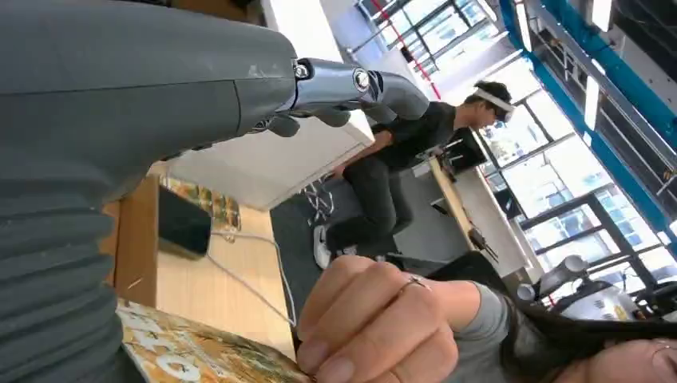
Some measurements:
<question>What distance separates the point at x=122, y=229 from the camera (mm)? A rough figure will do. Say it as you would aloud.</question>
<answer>Three hundred seven millimetres</answer>
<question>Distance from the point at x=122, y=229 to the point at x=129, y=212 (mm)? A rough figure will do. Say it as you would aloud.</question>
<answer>Sixteen millimetres</answer>
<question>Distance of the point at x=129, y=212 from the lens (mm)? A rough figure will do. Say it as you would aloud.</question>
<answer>Three hundred eight millimetres</answer>
